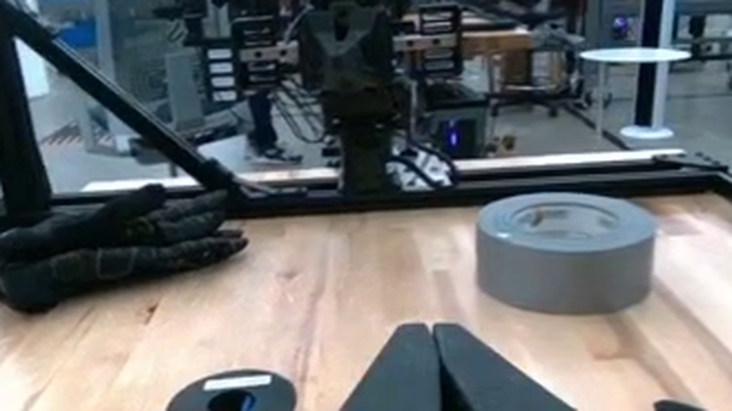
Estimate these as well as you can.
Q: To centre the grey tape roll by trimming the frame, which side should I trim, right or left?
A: Left.
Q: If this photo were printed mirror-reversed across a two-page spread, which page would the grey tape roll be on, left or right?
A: Left.
